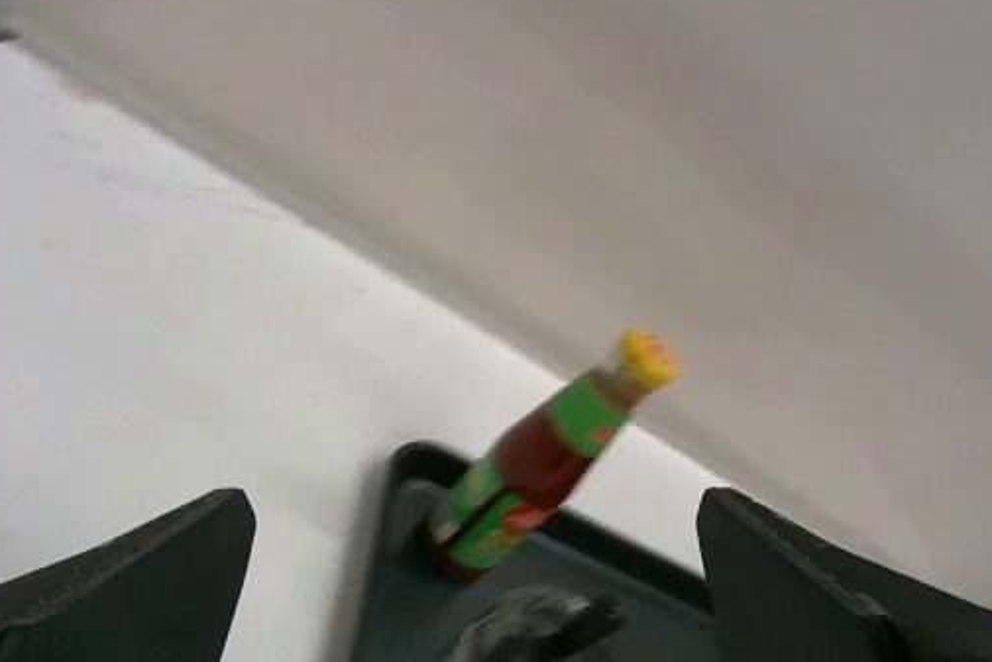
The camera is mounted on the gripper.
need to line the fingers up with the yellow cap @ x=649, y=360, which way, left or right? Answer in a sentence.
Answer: Relative to the end effector, the yellow cap @ x=649, y=360 falls on the right.
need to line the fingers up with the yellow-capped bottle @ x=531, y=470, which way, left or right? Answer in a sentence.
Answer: Relative to the end effector, the yellow-capped bottle @ x=531, y=470 falls on the right.
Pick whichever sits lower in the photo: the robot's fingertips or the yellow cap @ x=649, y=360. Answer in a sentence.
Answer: In the photo, the robot's fingertips appear lower than the yellow cap @ x=649, y=360.
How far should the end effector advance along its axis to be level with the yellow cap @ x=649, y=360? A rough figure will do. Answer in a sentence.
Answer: Ignoring sideways offset, the yellow cap @ x=649, y=360 is ahead of the fingertips along the gripper's axis by 18 cm.
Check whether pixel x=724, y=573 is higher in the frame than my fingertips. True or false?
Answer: False.
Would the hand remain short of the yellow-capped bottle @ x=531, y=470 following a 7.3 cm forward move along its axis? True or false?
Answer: true
